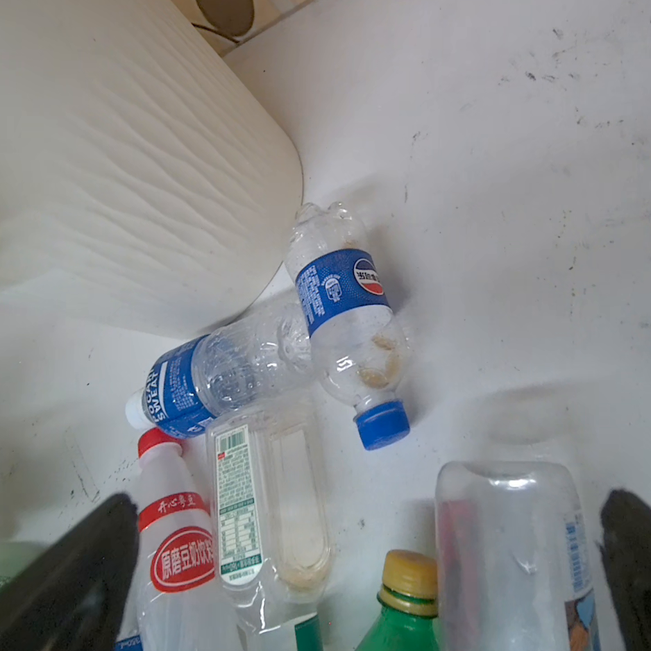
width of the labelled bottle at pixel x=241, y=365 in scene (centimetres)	5.3
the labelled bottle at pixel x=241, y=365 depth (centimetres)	30.7
